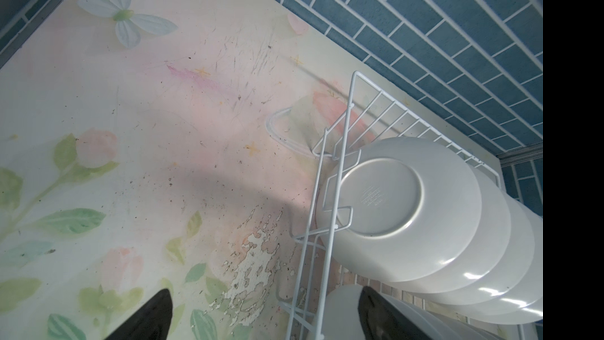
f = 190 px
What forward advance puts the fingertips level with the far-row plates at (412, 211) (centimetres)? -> Around 11.1cm to go.
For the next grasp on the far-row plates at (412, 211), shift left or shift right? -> For the far-row plates at (412, 211), it's right.
